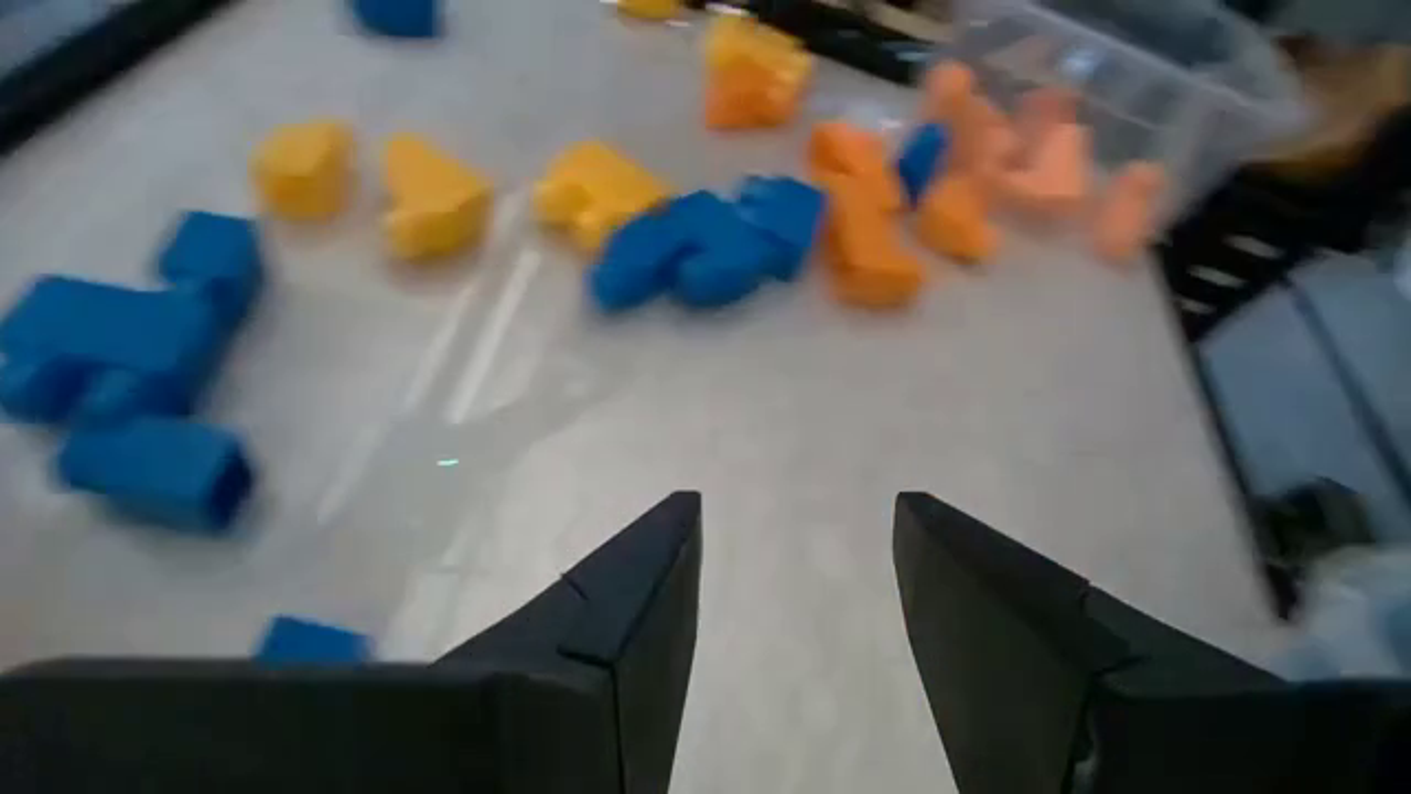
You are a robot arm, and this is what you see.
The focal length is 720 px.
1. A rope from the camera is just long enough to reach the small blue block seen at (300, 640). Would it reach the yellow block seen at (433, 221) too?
no
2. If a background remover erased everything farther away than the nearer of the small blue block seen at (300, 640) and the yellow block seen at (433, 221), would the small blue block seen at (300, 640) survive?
yes
